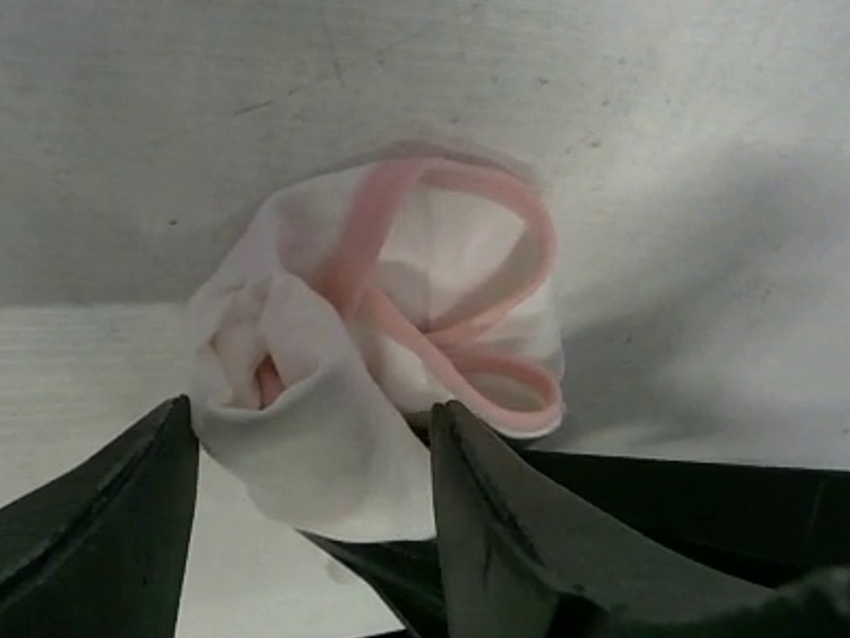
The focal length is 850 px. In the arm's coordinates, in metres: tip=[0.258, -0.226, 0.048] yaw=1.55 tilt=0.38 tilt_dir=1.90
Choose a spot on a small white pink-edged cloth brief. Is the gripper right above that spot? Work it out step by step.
Small white pink-edged cloth brief: pixel (381, 295)
Going straight down, the gripper lands at: (314, 408)
Offset right in the picture ≈ 0.023 m
Offset up in the picture ≈ -0.004 m
Picture right, in the arm's axes = (cos(yaw), sin(yaw)) = (cos(1.55), sin(1.55)) = (0.021, 1.000)
Picture up, in the arm's axes = (-sin(yaw), cos(yaw)) = (-1.000, 0.021)
Move = offset right · picture right + offset up · picture up = 0.023 · (0.021, 1.000) + (-0.004) · (-1.000, 0.021) = (0.004, 0.023) m
New position = tip + move = (0.258, -0.226) + (0.004, 0.023) = (0.262, -0.203) m
Length of the move = √(0.004² + 0.023²) = 0.023 m
Lined up (within 0.02 m)? 0.023 ≥ 0.02, so no
